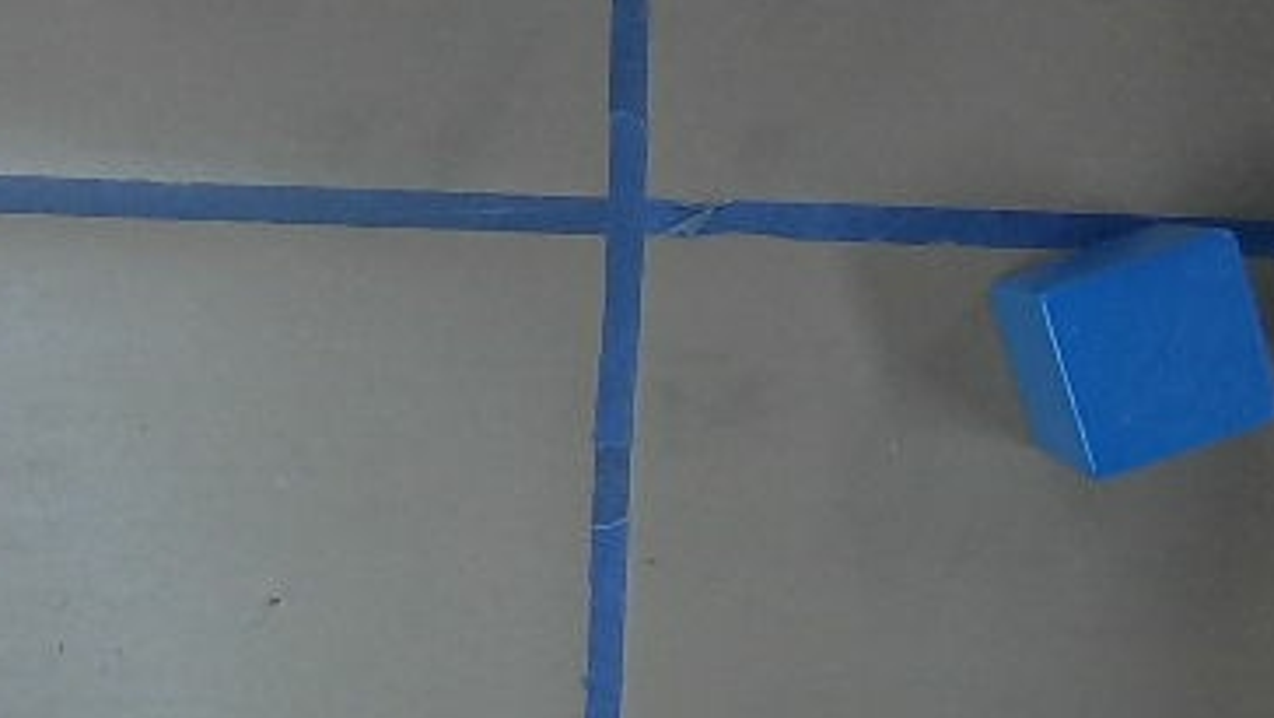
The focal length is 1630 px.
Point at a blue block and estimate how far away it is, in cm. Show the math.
Position in the image: (1135, 337)
Opposite edges: (1021, 386), (1258, 312)
Size in the image = sqrt((1258 - 1021)**2 + (386 - 312)**2) = 248 px
Real size ~ 6.0 cm
Distance = focal length * real size / size in the image = 1630 * 6.0 / 248 = 39.4 cm
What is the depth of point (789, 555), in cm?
45.1
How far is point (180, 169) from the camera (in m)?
0.431
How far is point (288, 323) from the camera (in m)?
0.439
